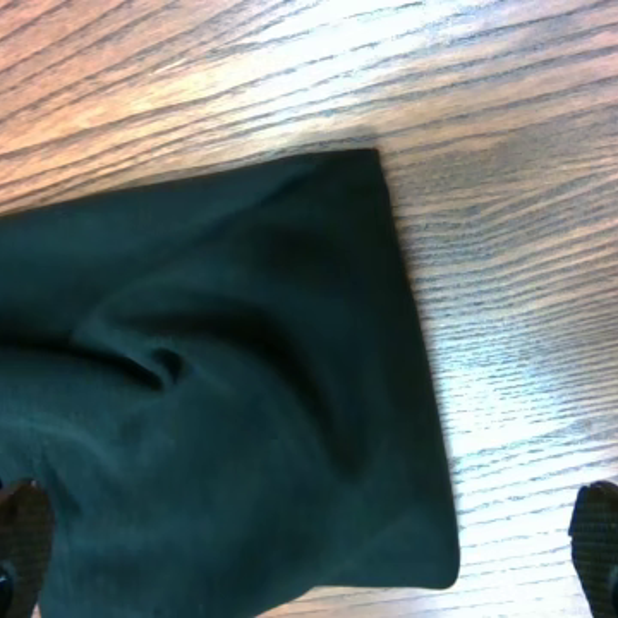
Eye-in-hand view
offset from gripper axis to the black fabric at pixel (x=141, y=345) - 6.5 cm left; 3.0 cm down
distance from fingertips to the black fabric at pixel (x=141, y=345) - 13.4 cm
